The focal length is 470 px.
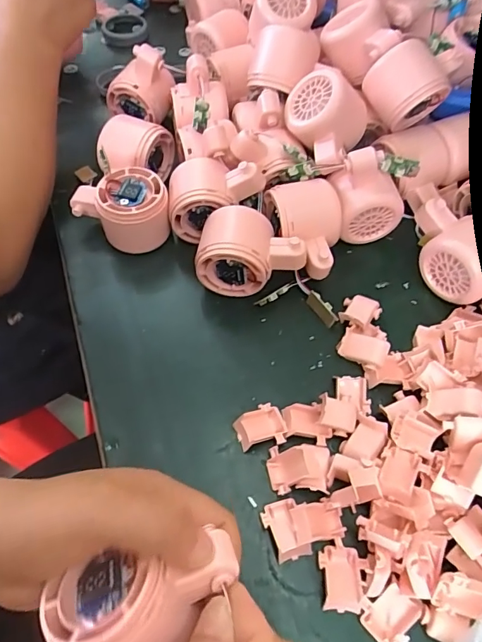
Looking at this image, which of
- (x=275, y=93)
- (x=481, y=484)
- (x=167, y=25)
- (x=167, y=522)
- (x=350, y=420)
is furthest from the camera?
(x=167, y=25)

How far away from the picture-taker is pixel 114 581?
0.666ft

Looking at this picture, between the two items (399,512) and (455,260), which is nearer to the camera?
(399,512)

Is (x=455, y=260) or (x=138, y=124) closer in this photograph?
(x=455, y=260)

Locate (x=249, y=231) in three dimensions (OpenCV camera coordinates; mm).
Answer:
(6, -69, 356)

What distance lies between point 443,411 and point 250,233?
183 mm

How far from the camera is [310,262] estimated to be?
364mm

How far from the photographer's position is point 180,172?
0.394m

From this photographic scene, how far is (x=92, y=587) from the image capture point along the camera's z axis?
0.205 meters

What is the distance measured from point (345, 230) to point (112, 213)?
0.190 metres

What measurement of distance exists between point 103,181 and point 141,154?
1.76 inches

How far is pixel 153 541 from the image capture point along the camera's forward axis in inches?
7.73

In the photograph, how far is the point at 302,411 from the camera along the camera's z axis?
32.6cm

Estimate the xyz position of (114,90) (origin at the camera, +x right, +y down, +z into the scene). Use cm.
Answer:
(-12.5, -22.7, 45.2)

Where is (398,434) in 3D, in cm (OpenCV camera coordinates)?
(10.1, 7.2, 30.4)

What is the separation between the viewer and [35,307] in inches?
22.16

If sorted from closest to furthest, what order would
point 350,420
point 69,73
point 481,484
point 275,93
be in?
point 481,484, point 350,420, point 275,93, point 69,73

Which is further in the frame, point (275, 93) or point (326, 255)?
point (275, 93)

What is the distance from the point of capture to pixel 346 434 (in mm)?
320

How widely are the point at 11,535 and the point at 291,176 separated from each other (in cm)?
31.5

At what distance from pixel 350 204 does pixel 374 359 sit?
5.04 inches

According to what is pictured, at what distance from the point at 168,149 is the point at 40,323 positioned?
27.6cm

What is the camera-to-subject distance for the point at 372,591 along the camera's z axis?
0.264m
